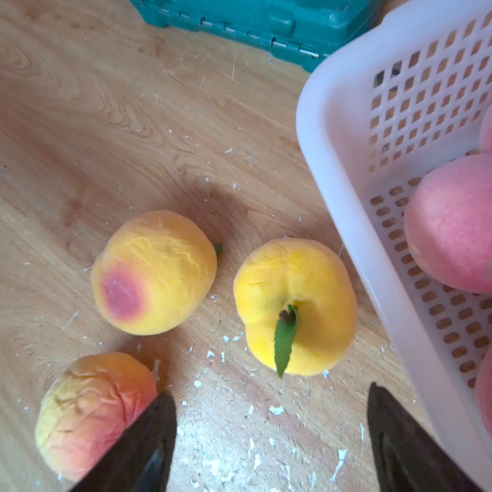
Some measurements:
1. Sweeping right in the camera image, does the gripper travel toward or away from the pink peach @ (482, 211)?
toward
2. Sweeping left in the camera image, does the gripper travel away from or toward the pink peach?
away from
